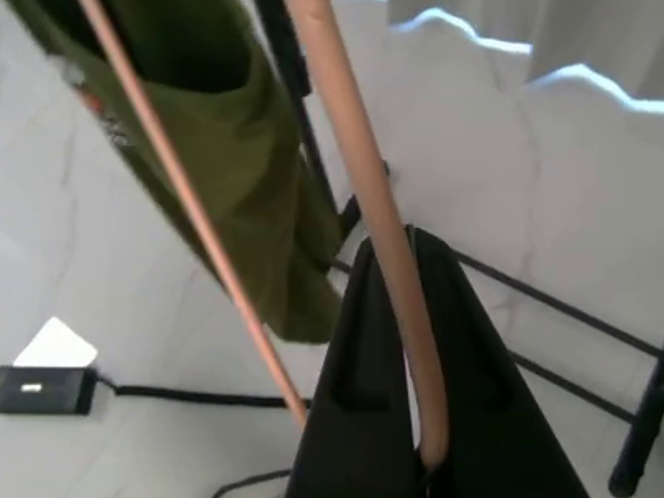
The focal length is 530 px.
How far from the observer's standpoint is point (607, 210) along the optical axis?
113.3 cm

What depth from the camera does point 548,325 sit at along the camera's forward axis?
1.048m

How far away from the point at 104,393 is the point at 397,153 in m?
0.839

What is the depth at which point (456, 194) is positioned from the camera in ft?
3.954

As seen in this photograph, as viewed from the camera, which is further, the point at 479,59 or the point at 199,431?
the point at 479,59

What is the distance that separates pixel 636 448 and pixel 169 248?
1.040 meters

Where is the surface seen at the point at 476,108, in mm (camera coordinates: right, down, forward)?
(356, -346, 1296)

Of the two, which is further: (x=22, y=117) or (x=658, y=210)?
(x=22, y=117)

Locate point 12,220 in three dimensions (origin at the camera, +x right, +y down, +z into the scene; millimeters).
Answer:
(-778, -70, 1316)

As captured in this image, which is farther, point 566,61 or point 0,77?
point 0,77

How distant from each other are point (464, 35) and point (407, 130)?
335 millimetres

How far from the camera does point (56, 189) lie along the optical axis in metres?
1.350

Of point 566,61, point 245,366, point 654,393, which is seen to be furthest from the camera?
point 566,61

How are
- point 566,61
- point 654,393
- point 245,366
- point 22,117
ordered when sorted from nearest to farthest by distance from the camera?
1. point 654,393
2. point 245,366
3. point 566,61
4. point 22,117

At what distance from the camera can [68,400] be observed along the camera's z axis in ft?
3.511

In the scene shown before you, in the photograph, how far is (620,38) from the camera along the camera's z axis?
1.143 metres

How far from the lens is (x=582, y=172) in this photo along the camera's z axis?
1180mm

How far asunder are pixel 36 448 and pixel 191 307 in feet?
1.323

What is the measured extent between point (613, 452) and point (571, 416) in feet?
0.306

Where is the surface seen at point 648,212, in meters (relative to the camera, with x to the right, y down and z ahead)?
(0.689, -0.081, 1.119)

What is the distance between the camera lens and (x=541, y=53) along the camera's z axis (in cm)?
123.2

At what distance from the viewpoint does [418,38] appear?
1416mm

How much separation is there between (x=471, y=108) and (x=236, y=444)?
0.939 meters
